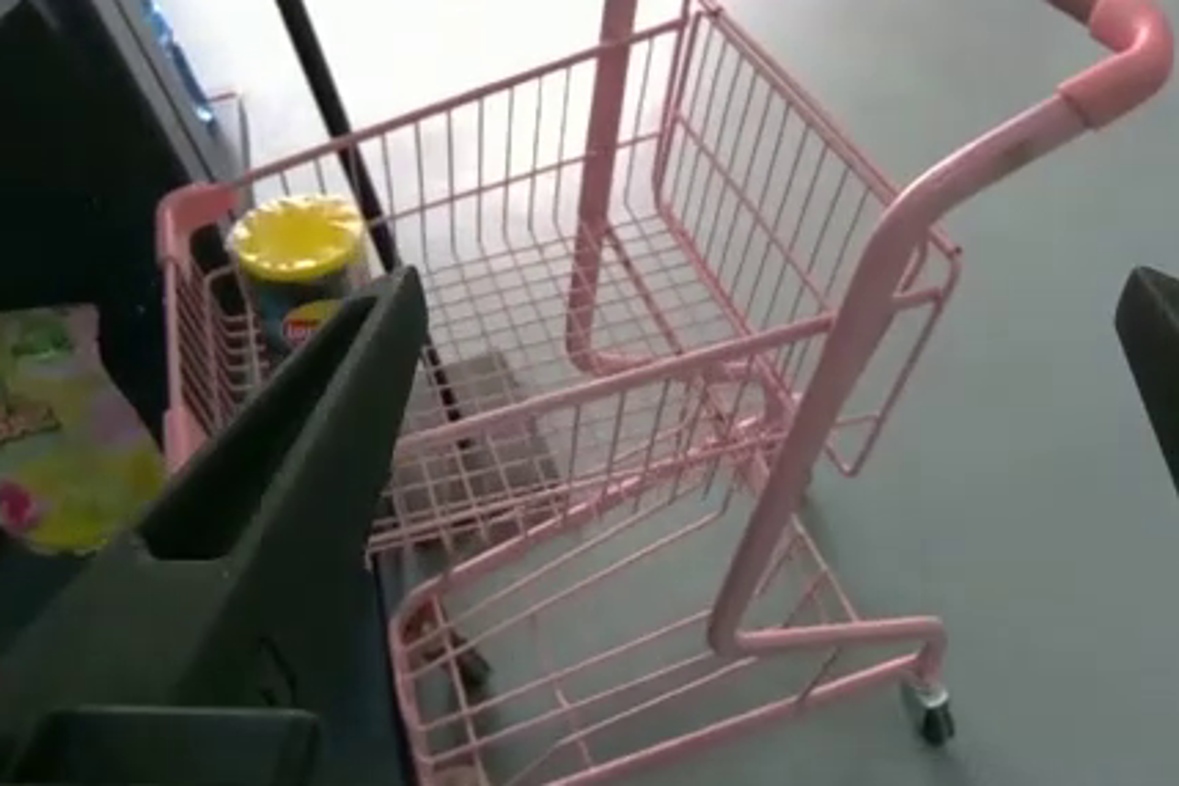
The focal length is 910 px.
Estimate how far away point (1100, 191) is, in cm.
189.0
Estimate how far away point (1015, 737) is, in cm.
111.9
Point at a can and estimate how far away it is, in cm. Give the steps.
Location: (300, 232)
Opposite edges: (249, 289), (358, 250)
Size in the image = √((358 - 249)² + (289 - 250)²) = 116 px
True size ≈ 6.1 cm
Depth = focal length · true size / size in the image = 910 · 6.1 / 116 = 47.9 cm
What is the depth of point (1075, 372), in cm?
153.4
